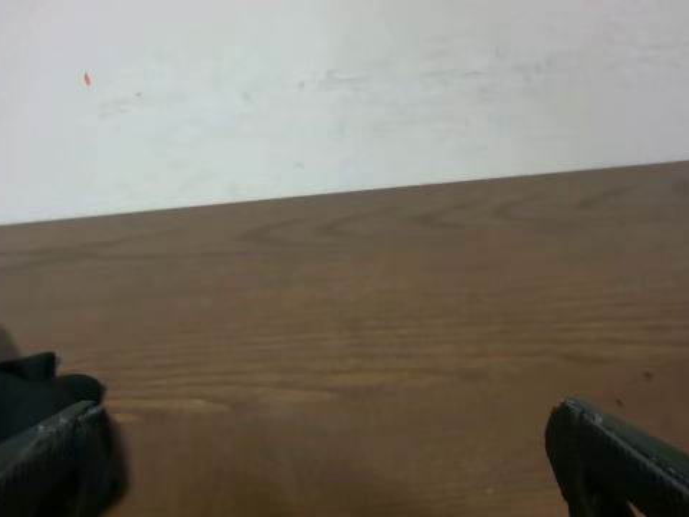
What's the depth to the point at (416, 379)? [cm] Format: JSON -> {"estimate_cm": 33.1}
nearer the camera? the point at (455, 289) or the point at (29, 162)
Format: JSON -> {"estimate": "point at (455, 289)"}
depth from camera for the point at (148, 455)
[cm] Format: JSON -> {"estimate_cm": 28.4}
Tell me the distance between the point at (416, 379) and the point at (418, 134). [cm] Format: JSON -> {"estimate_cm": 35.7}
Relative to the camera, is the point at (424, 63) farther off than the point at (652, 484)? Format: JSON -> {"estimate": true}
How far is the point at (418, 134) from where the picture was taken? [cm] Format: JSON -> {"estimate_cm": 59.1}
